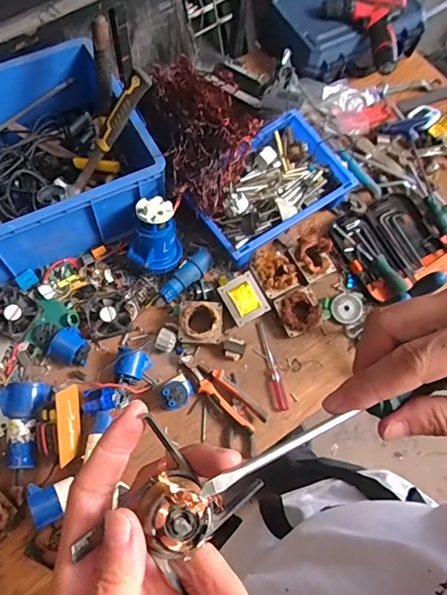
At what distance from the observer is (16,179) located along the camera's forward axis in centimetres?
87.8

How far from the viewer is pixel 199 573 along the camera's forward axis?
0.178 m

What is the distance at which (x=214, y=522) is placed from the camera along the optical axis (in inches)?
7.52

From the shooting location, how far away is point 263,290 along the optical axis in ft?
2.877

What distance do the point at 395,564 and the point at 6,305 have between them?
0.744 meters

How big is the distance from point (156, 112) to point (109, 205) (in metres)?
0.193

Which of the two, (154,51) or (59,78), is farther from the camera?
(154,51)

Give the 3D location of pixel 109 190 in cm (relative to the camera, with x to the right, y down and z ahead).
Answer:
(-20.4, -18.9, 78.2)

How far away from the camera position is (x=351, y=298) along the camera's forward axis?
3.016ft

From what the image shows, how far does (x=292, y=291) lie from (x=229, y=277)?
0.436 ft

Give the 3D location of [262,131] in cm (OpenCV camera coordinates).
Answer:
(8.0, -34.5, 94.3)

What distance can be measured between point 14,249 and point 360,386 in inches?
30.80

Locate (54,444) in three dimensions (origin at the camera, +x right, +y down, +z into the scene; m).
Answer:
(-0.283, 0.248, 0.705)

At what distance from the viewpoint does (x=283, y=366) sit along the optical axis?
34.12 inches

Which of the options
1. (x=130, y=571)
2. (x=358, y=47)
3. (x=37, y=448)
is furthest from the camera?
(x=358, y=47)

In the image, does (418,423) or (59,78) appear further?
(59,78)

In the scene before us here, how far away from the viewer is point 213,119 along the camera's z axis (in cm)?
82.1

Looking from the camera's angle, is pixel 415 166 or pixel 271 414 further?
pixel 415 166

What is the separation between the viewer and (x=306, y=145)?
37.76 inches

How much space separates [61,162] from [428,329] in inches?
34.29

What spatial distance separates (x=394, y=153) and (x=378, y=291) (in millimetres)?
378

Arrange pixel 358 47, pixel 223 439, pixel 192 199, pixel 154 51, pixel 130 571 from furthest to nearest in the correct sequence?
1. pixel 154 51
2. pixel 358 47
3. pixel 192 199
4. pixel 223 439
5. pixel 130 571

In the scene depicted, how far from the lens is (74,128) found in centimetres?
102.9
